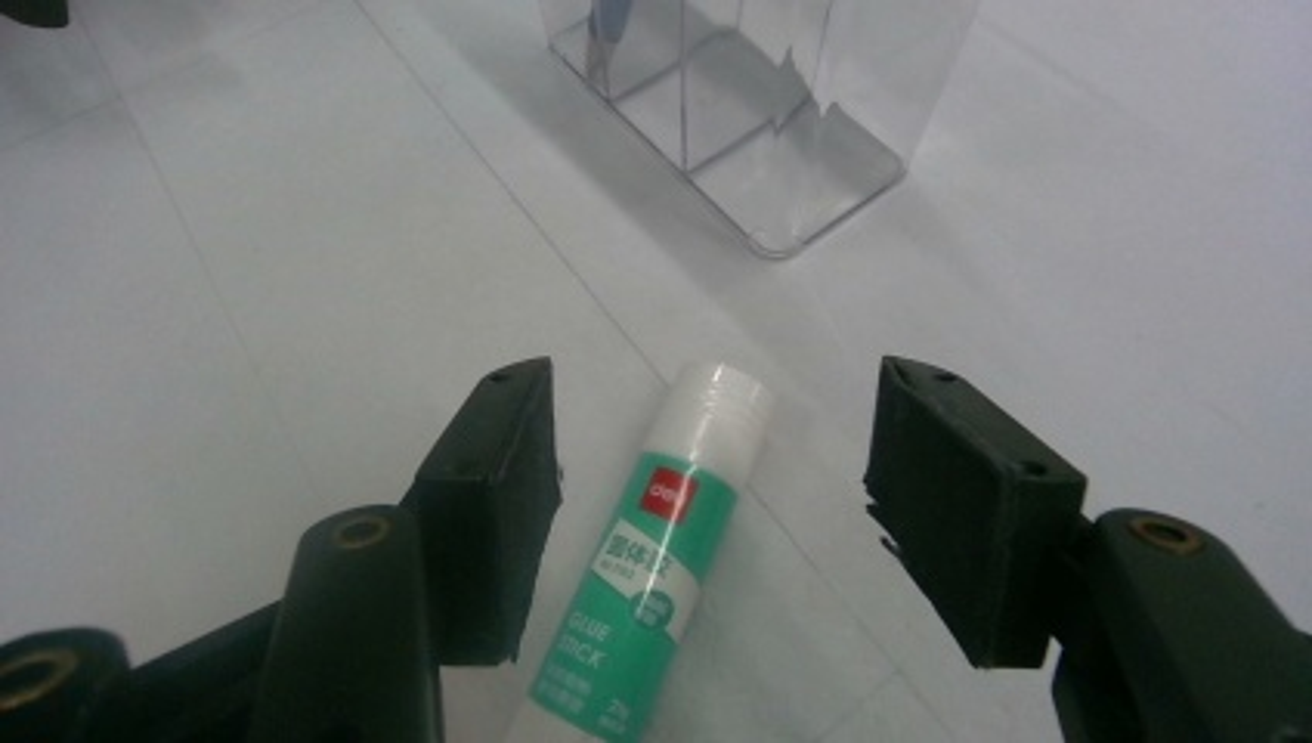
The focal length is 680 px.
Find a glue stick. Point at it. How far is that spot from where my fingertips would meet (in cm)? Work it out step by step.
Where the fingertips would meet: at (707, 409), depth: about 11.2 cm
Glue stick: at (654, 549), depth: about 14.1 cm
Forward = object depth - fingertip depth = 14.1 - 11.2 = 2.9 cm
Right of the fingertips: about -0.9 cm
Down from the fingertips: about 3.1 cm
Distance = sqrt(forward^2 + right^2 + down^2) = sqrt(2.9^2 + (-0.9)^2 + 3.1^2) = 4.3 cm
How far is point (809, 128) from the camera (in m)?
0.149
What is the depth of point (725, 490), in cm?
15.0
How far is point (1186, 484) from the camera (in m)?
0.167
